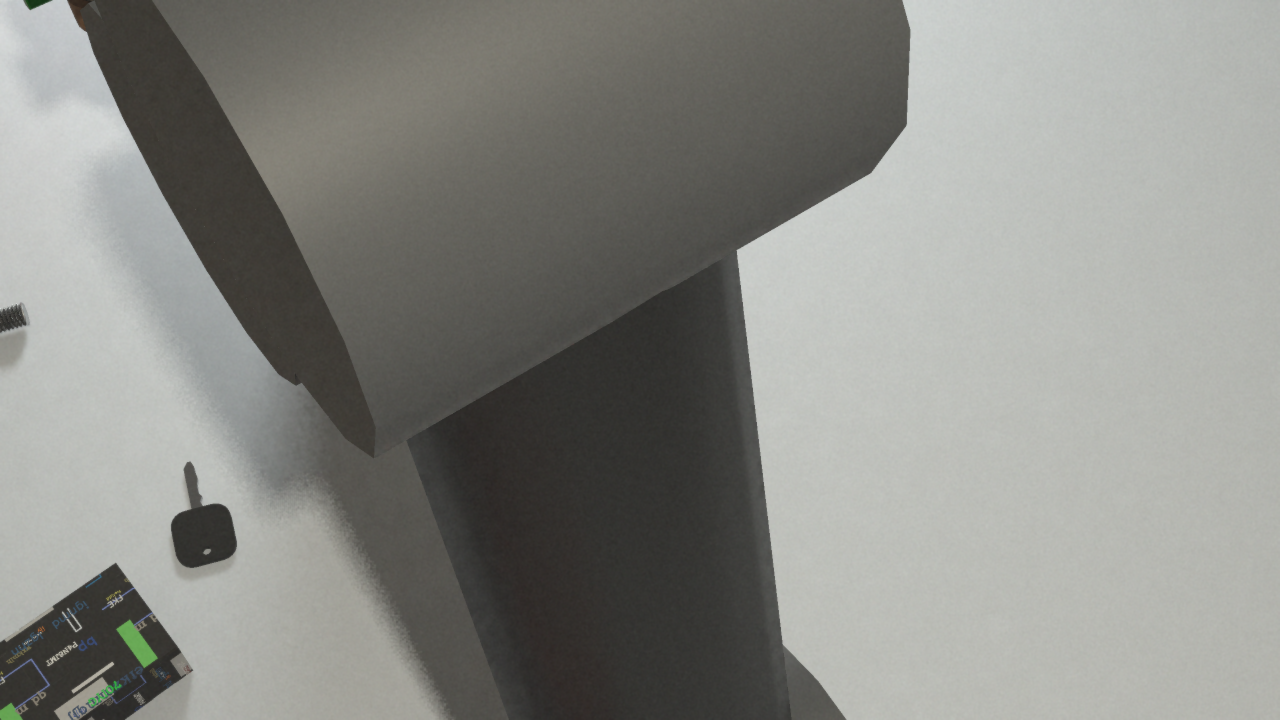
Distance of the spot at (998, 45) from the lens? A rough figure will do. 95 cm.
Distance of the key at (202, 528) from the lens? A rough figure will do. 80 cm.
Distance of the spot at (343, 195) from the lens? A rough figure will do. 28 cm.
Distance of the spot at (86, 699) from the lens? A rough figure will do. 73 cm.
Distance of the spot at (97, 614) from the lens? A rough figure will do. 75 cm.
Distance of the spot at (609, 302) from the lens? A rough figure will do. 32 cm.
